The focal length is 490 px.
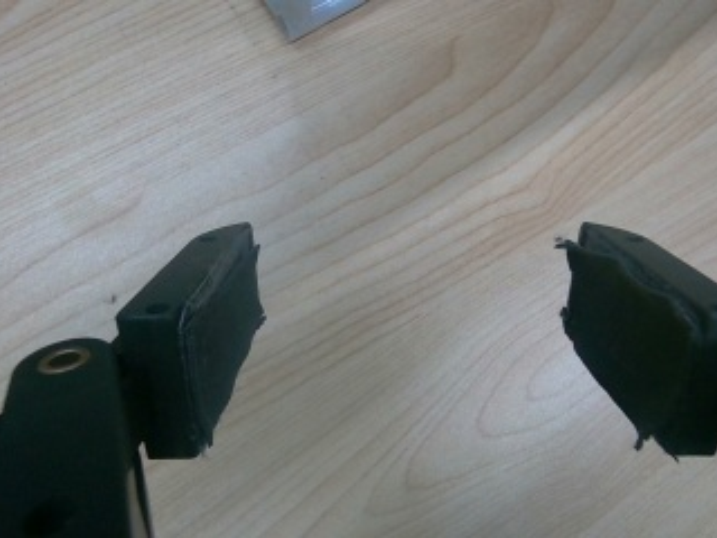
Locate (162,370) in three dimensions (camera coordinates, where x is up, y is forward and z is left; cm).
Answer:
(-1.6, 7.7, 3.0)

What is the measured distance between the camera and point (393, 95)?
186 mm

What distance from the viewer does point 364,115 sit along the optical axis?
18.4 centimetres

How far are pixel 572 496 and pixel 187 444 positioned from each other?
0.138 meters

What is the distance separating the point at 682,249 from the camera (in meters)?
0.182

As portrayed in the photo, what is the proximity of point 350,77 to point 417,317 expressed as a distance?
0.095m

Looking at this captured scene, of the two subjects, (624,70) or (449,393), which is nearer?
(449,393)

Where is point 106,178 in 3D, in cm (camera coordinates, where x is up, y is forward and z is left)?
(3.2, 17.3, 8.7)

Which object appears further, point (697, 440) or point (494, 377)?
point (494, 377)

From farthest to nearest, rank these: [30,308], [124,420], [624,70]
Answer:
[624,70]
[30,308]
[124,420]

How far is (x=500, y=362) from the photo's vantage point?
0.169m

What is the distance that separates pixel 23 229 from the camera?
0.550 feet

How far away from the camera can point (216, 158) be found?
177 mm

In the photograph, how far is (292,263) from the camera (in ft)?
0.561

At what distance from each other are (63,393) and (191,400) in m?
0.018

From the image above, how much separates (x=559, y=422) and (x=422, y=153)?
0.109 m

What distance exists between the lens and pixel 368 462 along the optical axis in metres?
0.159

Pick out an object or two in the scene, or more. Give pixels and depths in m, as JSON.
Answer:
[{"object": "pale wooden table", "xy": [413, 144], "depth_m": 0.183}]
